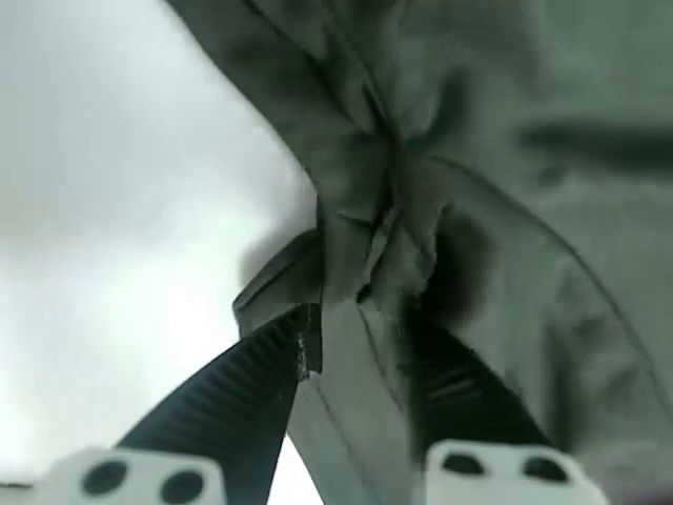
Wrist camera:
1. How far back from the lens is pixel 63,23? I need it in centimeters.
11.0 cm
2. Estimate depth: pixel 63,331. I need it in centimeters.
14.6 cm
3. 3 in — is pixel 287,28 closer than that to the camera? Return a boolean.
false
